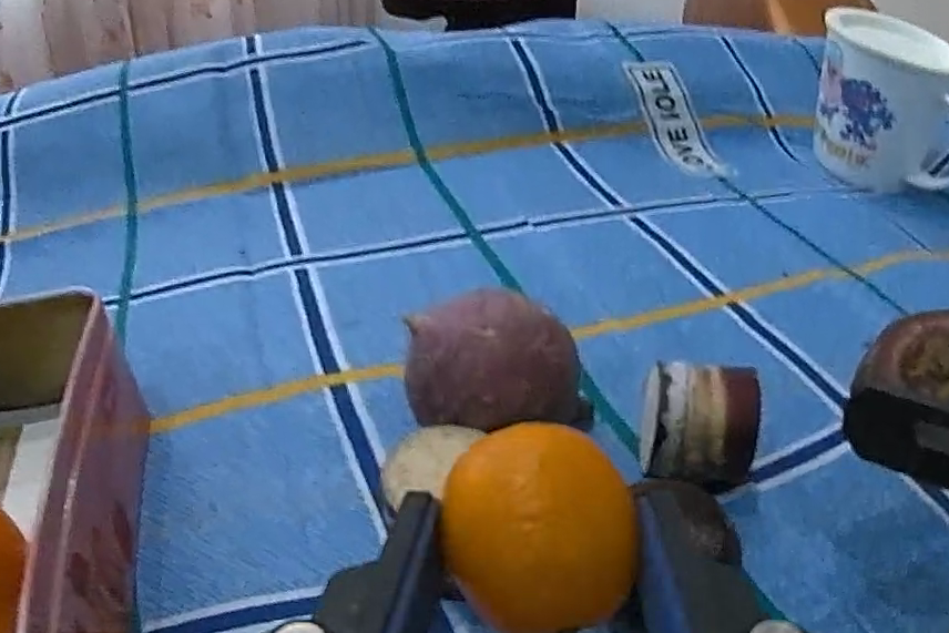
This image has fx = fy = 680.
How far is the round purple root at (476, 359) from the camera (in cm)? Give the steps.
Real size ≈ 4.5 cm
Edge pixels: (405, 362), (579, 356)
Size in the image = √((579 − 405)² + (362 − 356)²) = 174 px
Distance = focal length × real size / size in the image = 680 × 4.5 / 174 = 17.6 cm
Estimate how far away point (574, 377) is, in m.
0.177
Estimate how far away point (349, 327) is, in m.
0.236
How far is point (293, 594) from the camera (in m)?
0.153
